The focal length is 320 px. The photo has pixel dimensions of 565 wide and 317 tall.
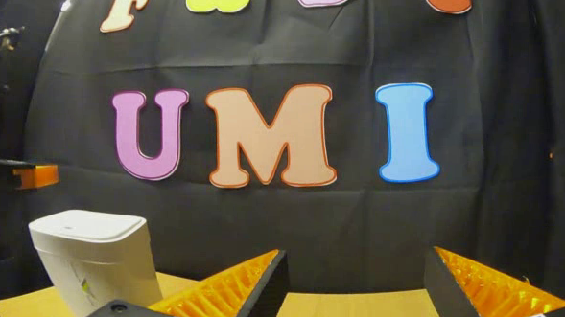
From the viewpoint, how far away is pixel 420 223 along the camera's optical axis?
72.9 centimetres

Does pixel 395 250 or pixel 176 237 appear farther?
pixel 176 237

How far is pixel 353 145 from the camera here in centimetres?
77.7

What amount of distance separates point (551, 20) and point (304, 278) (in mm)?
1187

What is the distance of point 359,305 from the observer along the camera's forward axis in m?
0.700

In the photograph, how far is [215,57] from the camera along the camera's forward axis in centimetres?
88.1

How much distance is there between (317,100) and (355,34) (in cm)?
23.7

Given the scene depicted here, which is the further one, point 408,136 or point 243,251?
point 243,251

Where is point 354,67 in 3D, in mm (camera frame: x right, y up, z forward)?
(183, 273, 783)

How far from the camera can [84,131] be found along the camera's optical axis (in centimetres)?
99.6

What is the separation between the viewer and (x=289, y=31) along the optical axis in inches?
33.12

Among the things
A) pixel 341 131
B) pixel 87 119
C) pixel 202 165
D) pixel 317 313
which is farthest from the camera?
pixel 87 119

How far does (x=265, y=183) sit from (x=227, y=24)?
560mm

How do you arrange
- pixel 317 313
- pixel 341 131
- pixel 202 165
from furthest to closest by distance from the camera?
pixel 202 165 → pixel 341 131 → pixel 317 313

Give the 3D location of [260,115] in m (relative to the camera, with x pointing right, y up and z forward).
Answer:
(-0.060, 0.129, 0.835)

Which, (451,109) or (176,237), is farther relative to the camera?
(176,237)

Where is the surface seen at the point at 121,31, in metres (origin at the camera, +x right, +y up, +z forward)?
(-0.648, 0.520, 1.002)

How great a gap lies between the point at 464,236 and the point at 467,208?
3.42 inches

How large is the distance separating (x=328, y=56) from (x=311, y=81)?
0.092 meters

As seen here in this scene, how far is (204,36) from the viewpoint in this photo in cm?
90.8

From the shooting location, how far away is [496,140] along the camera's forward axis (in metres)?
0.689

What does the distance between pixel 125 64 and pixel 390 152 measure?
36.77 inches

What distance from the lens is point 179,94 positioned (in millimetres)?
897
